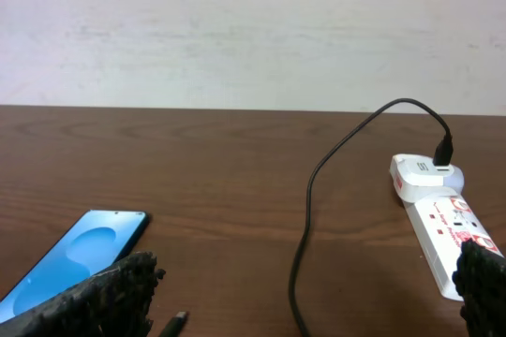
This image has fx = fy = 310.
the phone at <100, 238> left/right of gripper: left
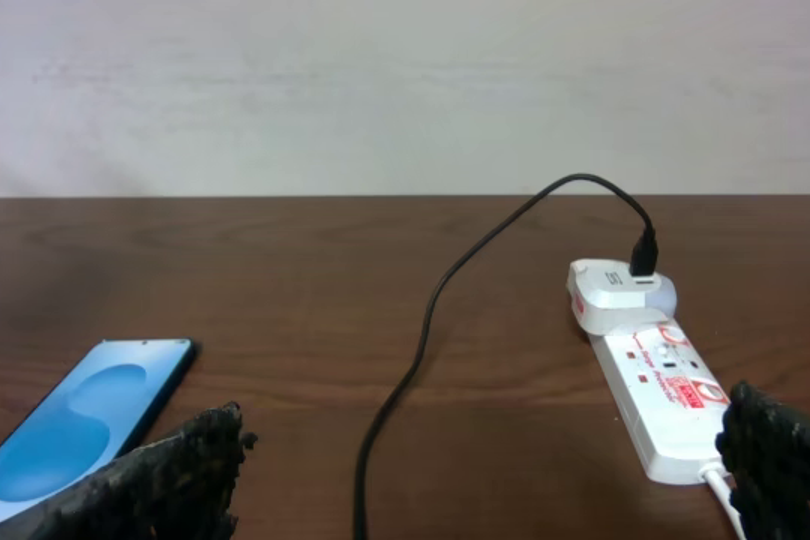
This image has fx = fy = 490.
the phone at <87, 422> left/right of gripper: left
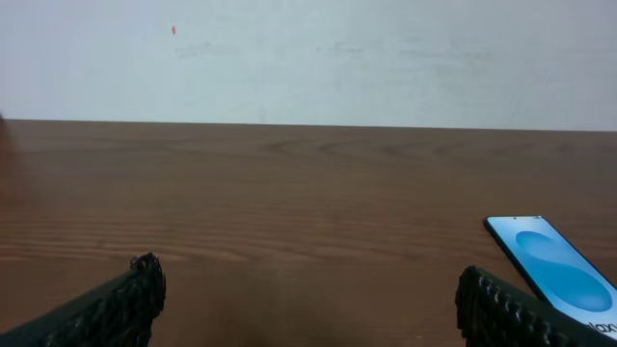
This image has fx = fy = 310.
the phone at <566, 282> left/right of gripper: right
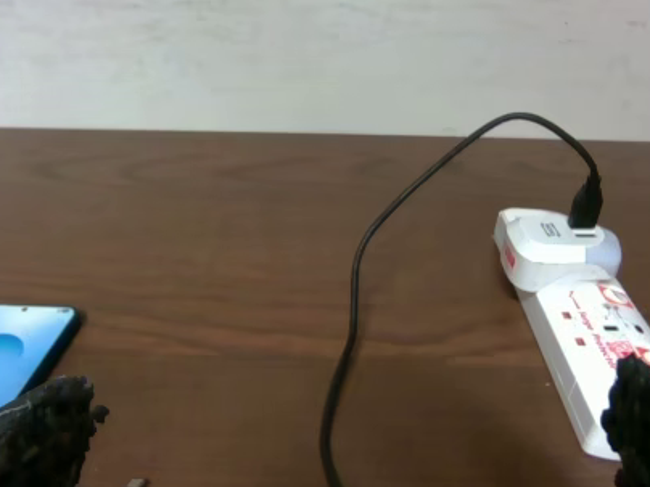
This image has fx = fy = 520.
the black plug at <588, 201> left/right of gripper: right
